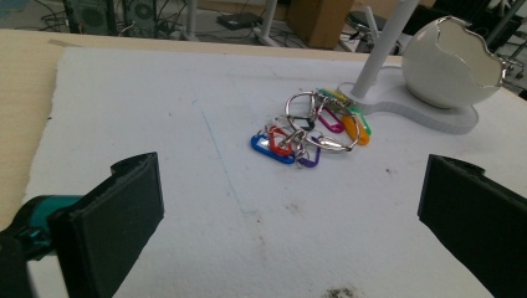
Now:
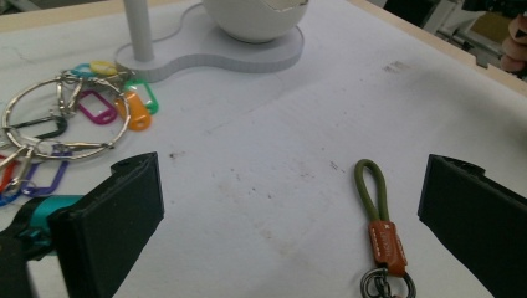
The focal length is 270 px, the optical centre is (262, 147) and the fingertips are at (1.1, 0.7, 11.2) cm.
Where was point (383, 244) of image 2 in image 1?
out of view
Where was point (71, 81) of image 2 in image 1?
[318, 97]
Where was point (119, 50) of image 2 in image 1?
[340, 85]
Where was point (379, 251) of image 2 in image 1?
out of view
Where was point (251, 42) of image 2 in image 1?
[434, 105]
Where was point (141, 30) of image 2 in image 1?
[370, 75]
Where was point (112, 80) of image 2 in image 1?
[343, 104]
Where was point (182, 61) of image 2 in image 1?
[383, 105]
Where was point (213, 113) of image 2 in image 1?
[411, 150]
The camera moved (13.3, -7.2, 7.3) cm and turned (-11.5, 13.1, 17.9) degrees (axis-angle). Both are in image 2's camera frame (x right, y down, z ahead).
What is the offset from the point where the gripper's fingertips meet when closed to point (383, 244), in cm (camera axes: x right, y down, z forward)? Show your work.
In image 1: out of view, so can't triangulate
Depth by eye ≈ 19.5 cm
Right of the camera = (x − centre x) × depth / focal length = (383 − 262) × 19.5 / 270 = 8.7 cm
Down from the camera = (y − centre y) × depth / focal length = (244 − 147) × 19.5 / 270 = 7.0 cm
From the fingertips = (right, down, depth) − fingertips = (8.7, 7.0, 19.5) − (1.1, 0.7, 11.2) = (7.6, 6.3, 8.3) cm
Between the fingers? no
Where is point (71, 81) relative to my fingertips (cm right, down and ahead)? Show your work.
In image 1: (318, 97)
Lens distortion: small
Corrected for the turn = (318, 97) rotated by (11.5, -13.1, -17.9) degrees = (230, 34)
Disparity in x = 230 − 71 = 159 px
Pixels from centre = 230 − 262 = -32 px
Depth = (focal length × move right − pixels from centre × move ahead) / disparity = (270 × 13.3 − (-32) × 7.3) / 159 = (3591 − (-233.6)) / 159 = 3824.6 / 159 = 24.1 cm
Right of the camera ≈ -17.3 cm
Down from the camera ≈ -6.0 cm
From the fingertips = (right, down, depth) − fingertips = (-17.3, -6.0, 24.1) − (1.1, 0.7, 11.2) = (-18.4, -6.7, 12.9) cm
Between the fingers? no
